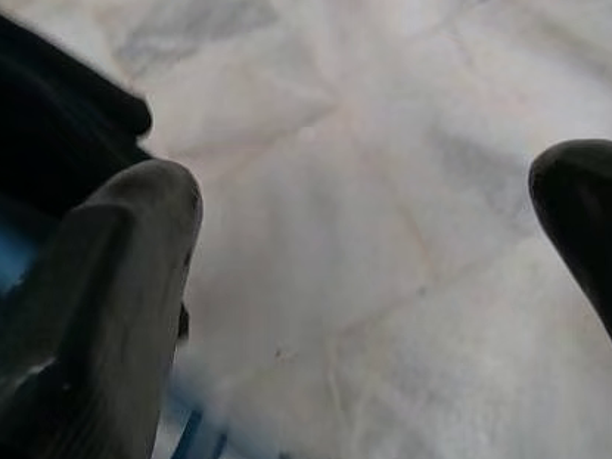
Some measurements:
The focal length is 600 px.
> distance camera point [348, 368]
~67.1 centimeters.
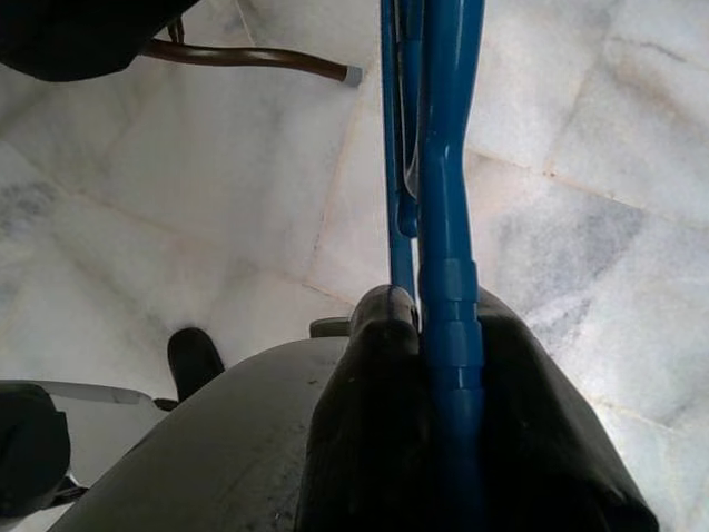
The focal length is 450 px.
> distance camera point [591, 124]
~59.6 centimeters.
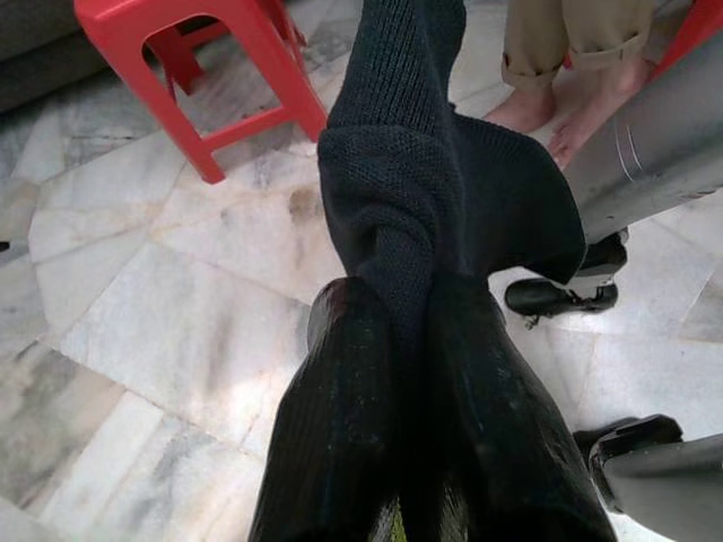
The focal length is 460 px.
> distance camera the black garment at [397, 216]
~8.9 centimeters.
